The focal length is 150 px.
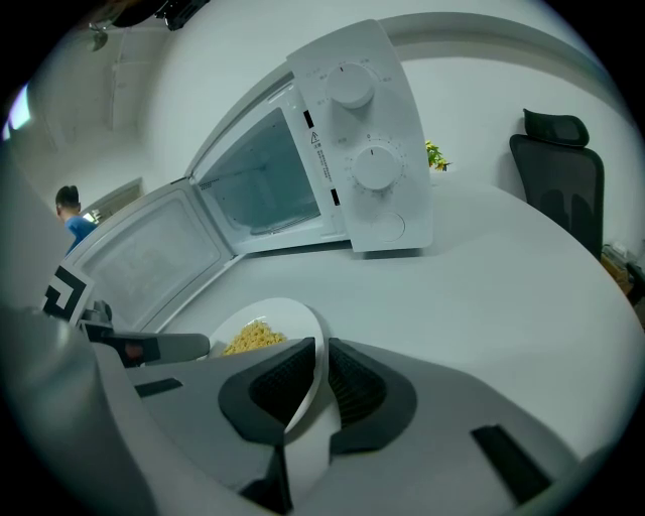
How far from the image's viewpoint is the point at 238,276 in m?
0.31

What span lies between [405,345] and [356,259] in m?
0.13

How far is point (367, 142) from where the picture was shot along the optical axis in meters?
0.11

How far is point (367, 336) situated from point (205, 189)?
436 mm

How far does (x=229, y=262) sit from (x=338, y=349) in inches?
16.70

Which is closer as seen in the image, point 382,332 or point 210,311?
point 382,332

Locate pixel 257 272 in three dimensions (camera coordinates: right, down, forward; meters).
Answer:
(-0.132, 0.024, 0.293)

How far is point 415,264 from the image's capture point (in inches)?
6.42

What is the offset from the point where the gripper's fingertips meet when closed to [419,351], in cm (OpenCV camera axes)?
(8.0, 1.5, -1.3)

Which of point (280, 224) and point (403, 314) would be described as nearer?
point (403, 314)

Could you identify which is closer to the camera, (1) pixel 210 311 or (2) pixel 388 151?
(2) pixel 388 151

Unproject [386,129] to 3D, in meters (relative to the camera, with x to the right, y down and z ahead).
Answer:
(0.054, -0.112, 0.100)

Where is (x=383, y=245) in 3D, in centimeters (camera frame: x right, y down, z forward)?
(7.1, -1.8, 17.1)

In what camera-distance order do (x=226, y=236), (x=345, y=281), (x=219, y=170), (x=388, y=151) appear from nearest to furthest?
(x=388, y=151) → (x=345, y=281) → (x=219, y=170) → (x=226, y=236)

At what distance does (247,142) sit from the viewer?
0.666ft

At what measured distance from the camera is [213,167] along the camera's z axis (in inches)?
9.44

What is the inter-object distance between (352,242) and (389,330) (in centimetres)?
11.0

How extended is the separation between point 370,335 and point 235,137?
1.053ft

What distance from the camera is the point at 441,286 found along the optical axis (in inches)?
4.98

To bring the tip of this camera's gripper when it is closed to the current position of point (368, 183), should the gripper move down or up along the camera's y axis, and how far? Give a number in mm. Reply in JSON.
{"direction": "up", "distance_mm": 121}

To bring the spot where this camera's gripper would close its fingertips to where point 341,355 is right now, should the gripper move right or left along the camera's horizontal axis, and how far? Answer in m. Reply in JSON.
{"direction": "right", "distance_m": 0.018}

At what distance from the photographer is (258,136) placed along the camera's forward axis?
0.20m

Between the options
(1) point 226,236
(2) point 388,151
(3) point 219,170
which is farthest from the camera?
(1) point 226,236

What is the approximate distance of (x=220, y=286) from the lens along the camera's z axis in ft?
0.99

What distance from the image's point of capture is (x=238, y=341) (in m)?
0.14

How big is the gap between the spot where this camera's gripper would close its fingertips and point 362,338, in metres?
0.05

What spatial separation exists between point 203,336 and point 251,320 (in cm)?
6.6
